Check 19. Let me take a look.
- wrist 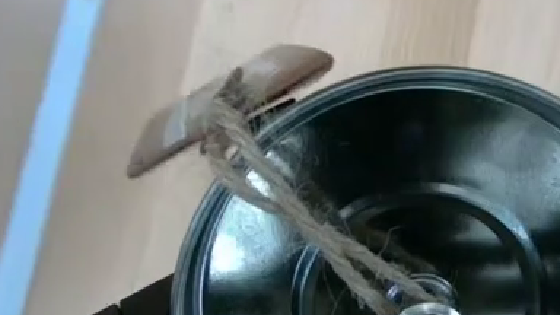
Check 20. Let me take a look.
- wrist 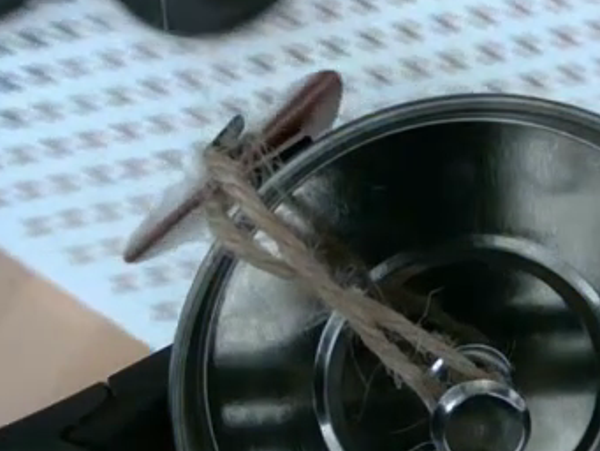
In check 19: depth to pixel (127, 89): 25.1 cm
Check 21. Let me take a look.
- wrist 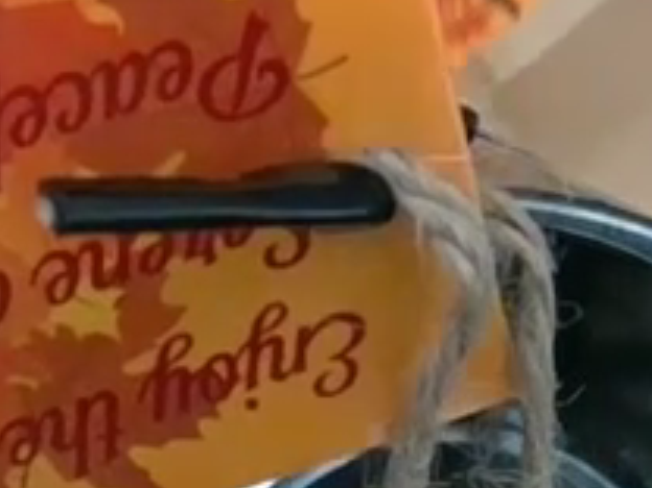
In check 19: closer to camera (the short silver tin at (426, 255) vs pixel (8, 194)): The short silver tin at (426, 255)
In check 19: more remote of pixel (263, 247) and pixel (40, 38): Pixel (40, 38)
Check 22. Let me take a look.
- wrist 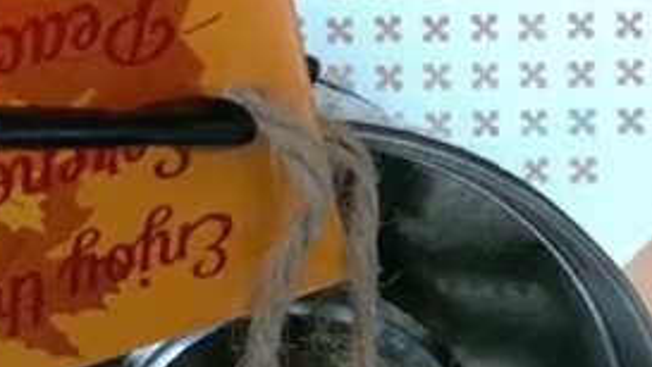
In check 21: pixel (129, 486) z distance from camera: 6.9 cm
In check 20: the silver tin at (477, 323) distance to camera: 8.2 cm
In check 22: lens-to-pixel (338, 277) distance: 7.1 cm
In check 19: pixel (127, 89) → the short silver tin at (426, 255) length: 20.2 cm
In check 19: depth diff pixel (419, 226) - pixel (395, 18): -16.7 cm
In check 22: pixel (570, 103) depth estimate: 19.9 cm
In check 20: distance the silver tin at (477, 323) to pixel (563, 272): 1.5 cm
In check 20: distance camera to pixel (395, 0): 17.3 cm
